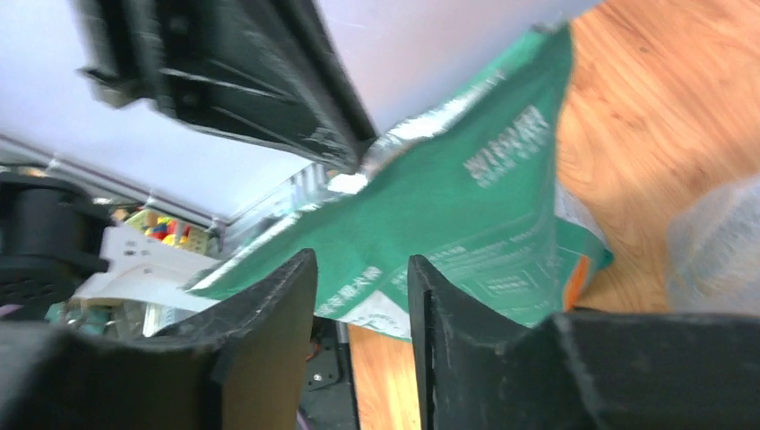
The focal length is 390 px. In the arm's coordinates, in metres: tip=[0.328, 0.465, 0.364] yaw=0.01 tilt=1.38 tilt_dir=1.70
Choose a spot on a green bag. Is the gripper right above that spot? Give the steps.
Green bag: at (468, 205)
Where the gripper would land: (548, 352)
Error right in the picture ≈ 0.029 m, ignoring height (the point only appears left of the landing spot because of the viewpoint)
Error up in the picture ≈ 0.037 m
Picture right, in the arm's axes = (cos(yaw), sin(yaw)) = (cos(0.01), sin(0.01)) = (1.000, 0.010)
Picture up, in the arm's axes = (-sin(yaw), cos(yaw)) = (-0.010, 1.000)
Move = error right × picture right + error up × picture up = 0.029 × (1.000, 0.010) + 0.037 × (-0.010, 1.000) = (0.029, 0.037) m
Target = tip + move = (0.328, 0.465) + (0.029, 0.037) = (0.357, 0.502) m
Length of the move = √(0.029² + 0.037²) = 0.047 m
Lined up (within 0.02 m)? 0.047 ≥ 0.02, so no
